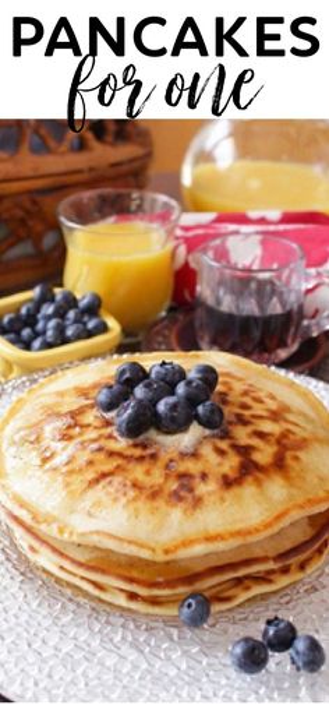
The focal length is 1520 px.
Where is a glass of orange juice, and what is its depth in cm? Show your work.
Location: (121, 251)
Edges: (99, 189), (147, 325)
Size in pixels = √((147 - 99)² + (325 - 189)²) = 144 px
Real size ≈ 8.8 cm
Distance = focal length · real size / size in pixels = 1520 · 8.8 / 144 = 92.9 cm
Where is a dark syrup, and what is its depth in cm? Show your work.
Location: (247, 331)
Edges: (197, 330), (297, 332)
Size in pixels = √((297 - 197)² + (332 - 330)²) = 100 px
Real size ≈ 5.8 cm
Distance = focal length · real size / size in pixels = 1520 · 5.8 / 100 = 88.2 cm
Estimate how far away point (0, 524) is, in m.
0.720
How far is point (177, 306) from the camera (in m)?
0.950
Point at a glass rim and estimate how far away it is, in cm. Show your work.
Location: (119, 191)
Edges: (57, 205), (177, 203)
Size in pixels = √((177 - 57)² + (205 - 203)²) = 120 px
Real size ≈ 7.5 cm
Distance = focal length · real size / size in pixels = 1520 · 7.5 / 120 = 95.0 cm
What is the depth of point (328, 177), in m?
1.011
